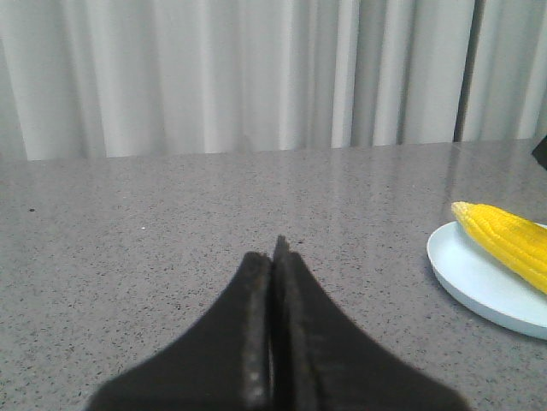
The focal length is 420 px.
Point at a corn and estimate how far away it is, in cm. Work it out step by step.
Pixel: (514, 239)
Endpoints: (494, 256), (521, 218)
Apparent span = √((521 - 494)² + (256 - 218)²) = 47 px
Actual span ≈ 4.5 cm
Distance = focal length × actual span / apparent span = 420 × 4.5 / 47 = 40.2 cm
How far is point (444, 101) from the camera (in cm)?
79.8
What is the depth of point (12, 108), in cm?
70.6
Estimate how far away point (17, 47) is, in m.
0.66
